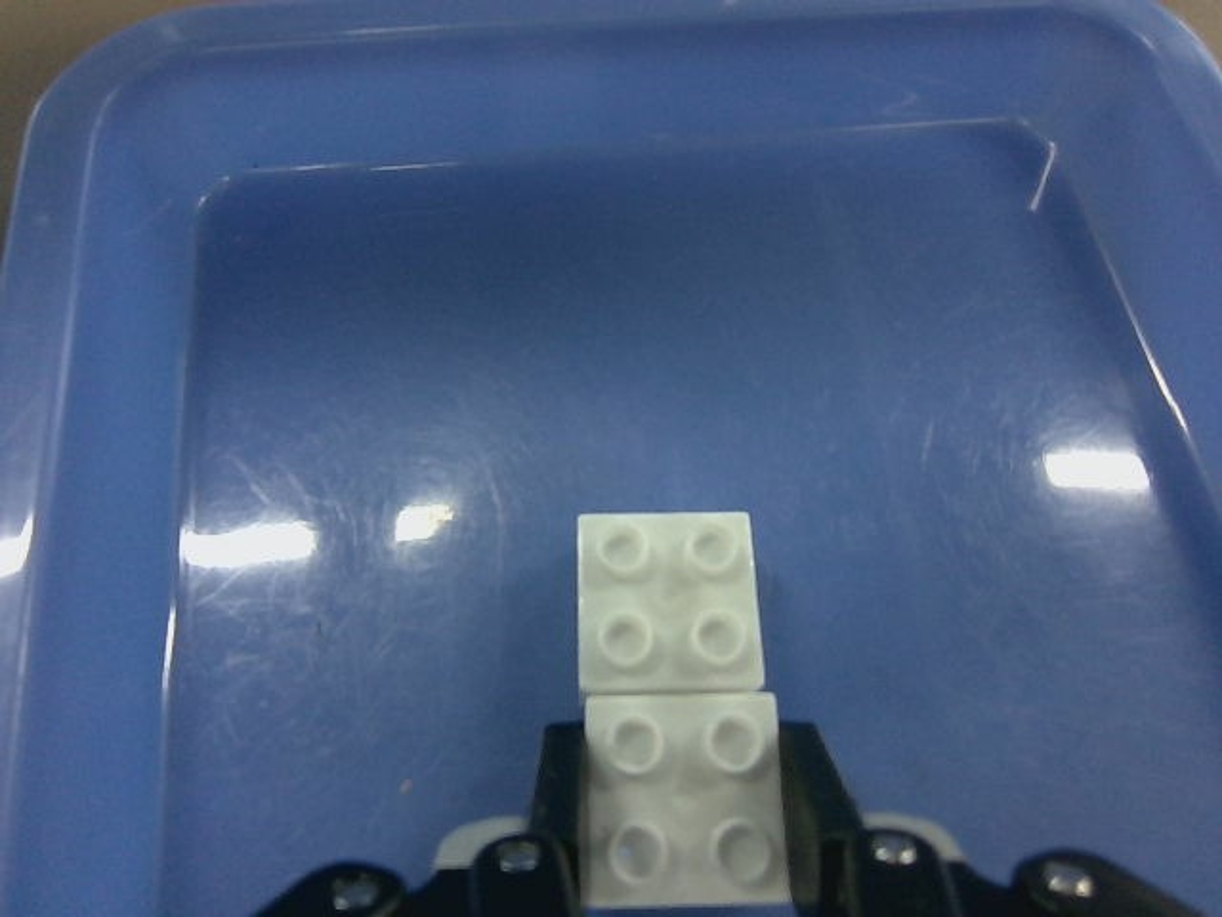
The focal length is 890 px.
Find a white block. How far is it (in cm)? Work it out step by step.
Pixel: (669, 606)
Opposite edges: (580, 604), (757, 602)
Apparent size = √((757 - 580)² + (604 - 602)²) = 177 px
Physical size ≈ 3.1 cm
Depth = focal length × physical size / apparent size = 890 × 3.1 / 177 = 15.6 cm
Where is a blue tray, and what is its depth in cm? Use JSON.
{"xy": [384, 287], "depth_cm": 20.5}
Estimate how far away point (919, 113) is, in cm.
23.2
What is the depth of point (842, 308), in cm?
20.9
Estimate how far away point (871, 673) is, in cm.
17.3
